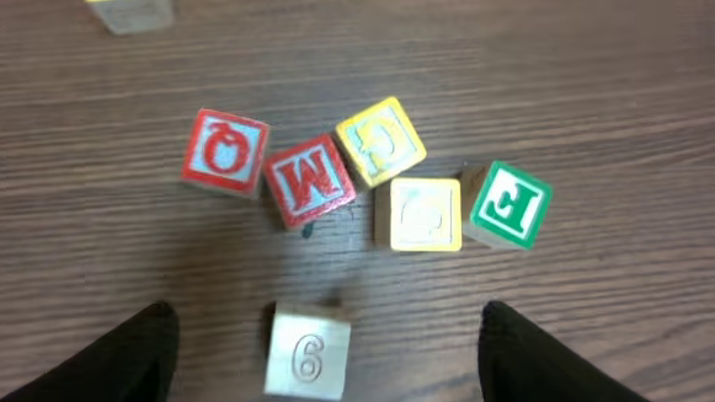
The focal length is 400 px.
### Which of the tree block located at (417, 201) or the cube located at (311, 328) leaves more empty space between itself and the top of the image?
the cube

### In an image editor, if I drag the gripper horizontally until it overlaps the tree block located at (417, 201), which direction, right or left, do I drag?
right

